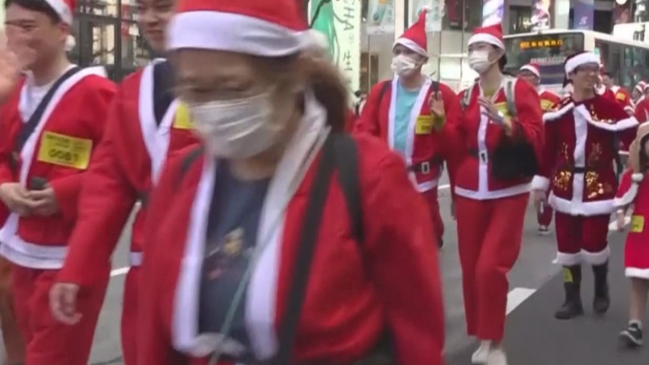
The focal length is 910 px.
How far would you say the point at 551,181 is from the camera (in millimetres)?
6896

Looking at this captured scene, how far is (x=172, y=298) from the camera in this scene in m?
1.96

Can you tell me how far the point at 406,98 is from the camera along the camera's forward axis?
5.88 metres

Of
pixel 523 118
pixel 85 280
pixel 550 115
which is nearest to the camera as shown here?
pixel 85 280

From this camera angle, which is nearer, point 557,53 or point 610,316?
point 610,316

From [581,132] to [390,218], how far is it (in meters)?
5.13

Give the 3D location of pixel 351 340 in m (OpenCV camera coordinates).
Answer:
(0.06, 0.33, 1.89)

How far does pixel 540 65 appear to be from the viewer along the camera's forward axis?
973 inches

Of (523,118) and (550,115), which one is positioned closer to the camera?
(523,118)

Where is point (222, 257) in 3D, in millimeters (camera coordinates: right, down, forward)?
(-215, 158, 1917)

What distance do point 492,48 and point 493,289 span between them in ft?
4.69

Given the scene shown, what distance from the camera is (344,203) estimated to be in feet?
6.14

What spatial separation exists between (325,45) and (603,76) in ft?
38.4

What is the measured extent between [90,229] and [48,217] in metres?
0.67

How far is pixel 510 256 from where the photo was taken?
17.1ft

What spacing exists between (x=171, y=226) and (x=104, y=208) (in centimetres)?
115

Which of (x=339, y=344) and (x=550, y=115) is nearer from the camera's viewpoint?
(x=339, y=344)

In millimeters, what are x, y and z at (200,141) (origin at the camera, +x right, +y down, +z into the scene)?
(-288, -95, 2110)

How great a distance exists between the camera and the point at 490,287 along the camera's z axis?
520cm

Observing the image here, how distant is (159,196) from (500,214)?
11.3ft

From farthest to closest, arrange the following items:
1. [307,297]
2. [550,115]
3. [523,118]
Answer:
[550,115] > [523,118] > [307,297]

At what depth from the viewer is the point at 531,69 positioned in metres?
11.6

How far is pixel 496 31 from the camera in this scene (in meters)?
5.57
